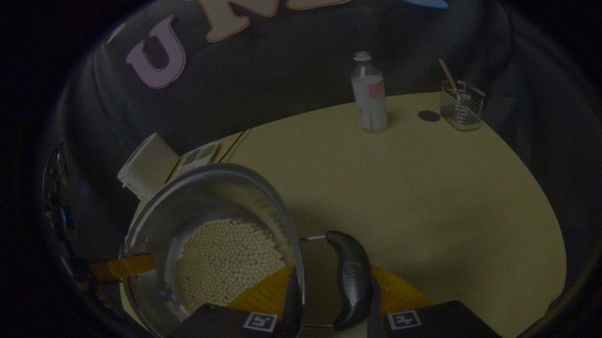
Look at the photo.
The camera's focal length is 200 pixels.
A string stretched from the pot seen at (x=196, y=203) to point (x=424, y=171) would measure 340mm.
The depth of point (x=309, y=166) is 358mm.
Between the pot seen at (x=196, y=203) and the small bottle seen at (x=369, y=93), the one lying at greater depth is the small bottle.
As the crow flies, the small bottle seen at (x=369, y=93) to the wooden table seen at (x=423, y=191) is 211mm.
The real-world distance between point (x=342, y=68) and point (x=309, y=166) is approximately 303mm.
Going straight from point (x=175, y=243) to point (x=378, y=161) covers 367mm.
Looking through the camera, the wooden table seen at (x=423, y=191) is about 233mm away.
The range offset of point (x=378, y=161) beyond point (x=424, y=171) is 52mm.
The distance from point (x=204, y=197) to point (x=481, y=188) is 391mm.
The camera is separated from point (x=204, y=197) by 217mm.
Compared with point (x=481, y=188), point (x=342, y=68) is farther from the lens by 225mm.
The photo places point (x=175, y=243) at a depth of 223mm.
